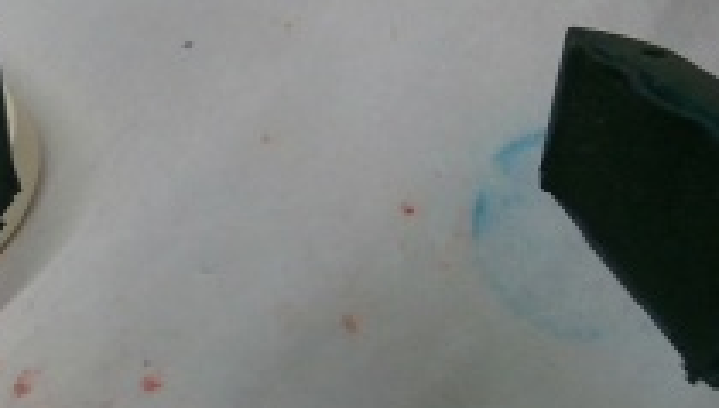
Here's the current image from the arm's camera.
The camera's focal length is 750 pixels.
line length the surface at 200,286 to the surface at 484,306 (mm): 64
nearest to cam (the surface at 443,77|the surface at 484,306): surface at 484,306
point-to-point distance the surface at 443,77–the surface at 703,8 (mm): 62
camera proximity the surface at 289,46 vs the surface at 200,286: surface at 200,286
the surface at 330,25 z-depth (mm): 205
